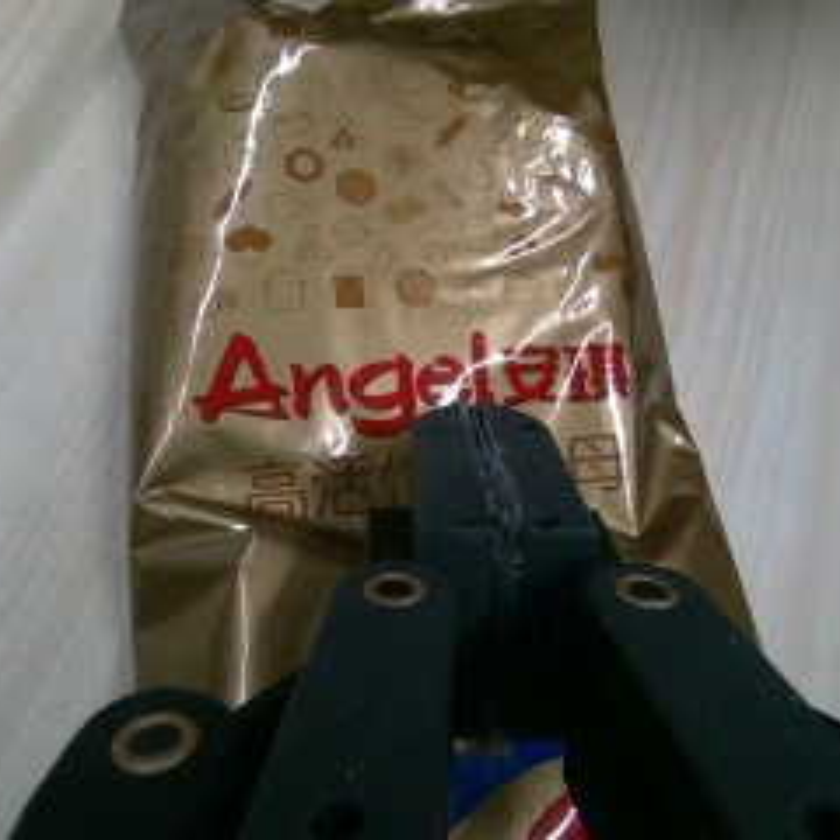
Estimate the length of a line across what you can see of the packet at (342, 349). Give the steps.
Physical span ≈ 7.4 cm
Edge pixels: (135, 352), (663, 345)
Apparent span = sqrt((663 - 135)^2 + (352 - 345)^2) = 528 px
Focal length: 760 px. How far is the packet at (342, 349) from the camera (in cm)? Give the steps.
Depth = focal length * physical span / apparent span = 760 * 7.4 / 528 = 10.7 cm
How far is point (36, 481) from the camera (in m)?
0.116
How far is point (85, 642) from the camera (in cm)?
10.9
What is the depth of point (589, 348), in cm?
10.4
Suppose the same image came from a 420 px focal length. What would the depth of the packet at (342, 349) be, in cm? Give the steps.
Depth = focal length * physical span / apparent span = 420 * 7.4 / 528 = 5.9 cm
